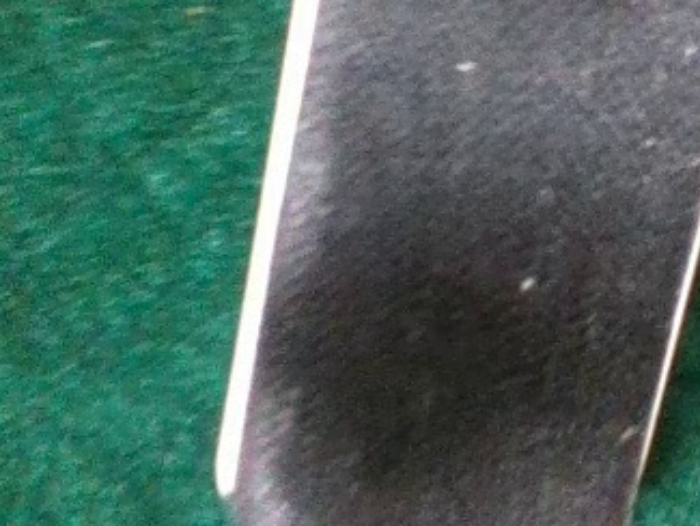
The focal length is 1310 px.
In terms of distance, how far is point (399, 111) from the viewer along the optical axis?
0.531 feet

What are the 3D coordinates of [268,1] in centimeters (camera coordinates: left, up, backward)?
(1.2, 3.9, -19.5)

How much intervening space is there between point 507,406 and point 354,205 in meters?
0.034

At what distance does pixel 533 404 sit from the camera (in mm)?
174

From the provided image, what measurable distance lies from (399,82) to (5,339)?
0.086m

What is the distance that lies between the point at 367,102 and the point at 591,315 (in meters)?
0.042

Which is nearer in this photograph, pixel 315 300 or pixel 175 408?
pixel 315 300

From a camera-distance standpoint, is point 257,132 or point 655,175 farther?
point 257,132

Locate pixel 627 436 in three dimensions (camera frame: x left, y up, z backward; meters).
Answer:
(-0.038, -0.024, -0.178)

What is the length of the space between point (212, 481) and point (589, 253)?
80 millimetres

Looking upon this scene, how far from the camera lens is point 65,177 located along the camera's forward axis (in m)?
0.205

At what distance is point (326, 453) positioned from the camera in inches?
6.86

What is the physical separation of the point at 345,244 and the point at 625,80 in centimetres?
4.2

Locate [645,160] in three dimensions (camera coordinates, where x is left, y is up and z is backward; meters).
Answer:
(-0.038, 0.013, -0.168)

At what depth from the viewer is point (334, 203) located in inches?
6.46

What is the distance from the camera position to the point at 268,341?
17.0 cm

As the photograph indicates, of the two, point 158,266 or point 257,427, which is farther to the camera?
point 158,266

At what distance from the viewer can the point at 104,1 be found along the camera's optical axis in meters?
0.197

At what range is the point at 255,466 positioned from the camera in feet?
0.576

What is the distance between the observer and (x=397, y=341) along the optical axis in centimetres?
16.9

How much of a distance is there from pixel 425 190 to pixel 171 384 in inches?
2.65
